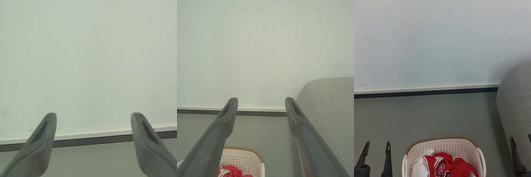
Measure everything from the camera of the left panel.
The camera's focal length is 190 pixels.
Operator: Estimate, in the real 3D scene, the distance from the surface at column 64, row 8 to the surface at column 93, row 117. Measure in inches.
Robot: 15.2 inches.
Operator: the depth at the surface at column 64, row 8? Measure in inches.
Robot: 22.6 inches.
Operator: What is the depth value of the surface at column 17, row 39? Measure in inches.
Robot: 23.6 inches.
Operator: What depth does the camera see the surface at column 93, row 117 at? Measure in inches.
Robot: 28.4 inches.
